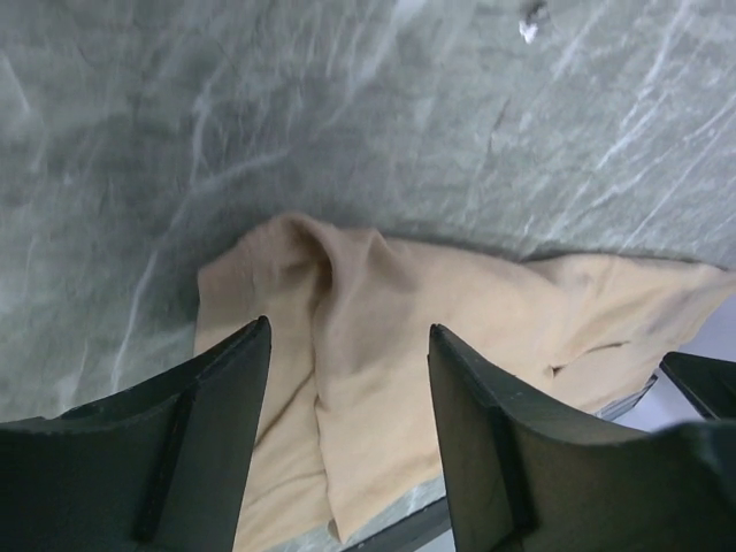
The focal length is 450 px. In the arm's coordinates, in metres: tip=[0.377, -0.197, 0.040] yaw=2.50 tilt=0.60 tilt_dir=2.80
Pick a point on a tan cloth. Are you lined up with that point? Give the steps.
Tan cloth: pixel (581, 324)
Where the gripper would land if it went straight down: (318, 296)
Error right in the picture ≈ 0.196 m
Error up in the picture ≈ -0.119 m
Picture right, in the arm's axes = (cos(yaw), sin(yaw)) = (cos(2.50), sin(2.50)) = (-0.801, 0.598)
Picture up, in the arm's axes = (-sin(yaw), cos(yaw)) = (-0.598, -0.801)
Move = error right × picture right + error up × picture up = 0.196 × (-0.801, 0.598) + (-0.119) × (-0.598, -0.801) = (-0.086, 0.213) m
Goal = tip + move = (0.377, -0.197) + (-0.086, 0.213) = (0.291, 0.016) m
Length of the move = √((-0.086)² + 0.213²) = 0.230 m
Lined up (within 0.02 m)? 0.230 ≥ 0.02, so no
